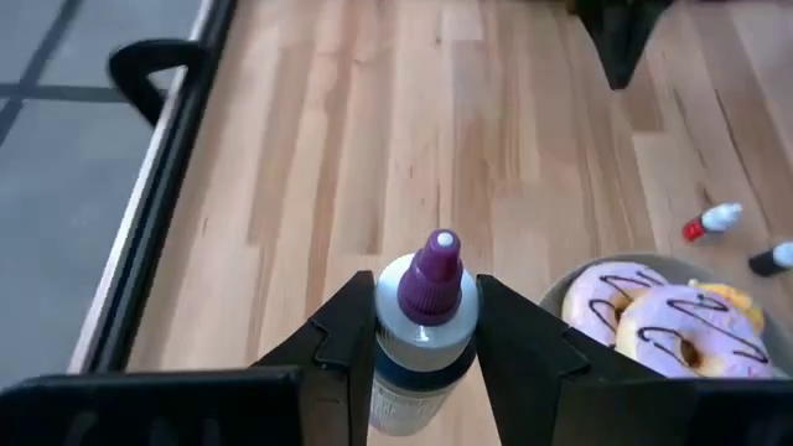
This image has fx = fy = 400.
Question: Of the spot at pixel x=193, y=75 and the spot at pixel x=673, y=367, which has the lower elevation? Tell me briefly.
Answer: It's the spot at pixel x=193, y=75.

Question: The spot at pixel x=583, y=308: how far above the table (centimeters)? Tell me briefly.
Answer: It's 3.2 cm up.

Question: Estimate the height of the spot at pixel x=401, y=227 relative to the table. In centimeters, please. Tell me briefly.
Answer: Its height is 0.0 cm.

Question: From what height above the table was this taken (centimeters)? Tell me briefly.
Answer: The camera is at 30.7 cm.

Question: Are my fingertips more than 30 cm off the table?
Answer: No

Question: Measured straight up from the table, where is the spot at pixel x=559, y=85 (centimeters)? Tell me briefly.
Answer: It's 0.0 cm up.

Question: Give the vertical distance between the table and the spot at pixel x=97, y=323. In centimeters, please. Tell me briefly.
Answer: Its height is 1.7 cm.

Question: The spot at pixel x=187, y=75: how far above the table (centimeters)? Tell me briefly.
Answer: Its height is 1.7 cm.

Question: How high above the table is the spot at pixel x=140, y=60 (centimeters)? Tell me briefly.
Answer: It's 3.4 cm up.

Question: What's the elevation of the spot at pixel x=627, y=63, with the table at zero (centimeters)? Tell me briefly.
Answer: Its height is 8.6 cm.

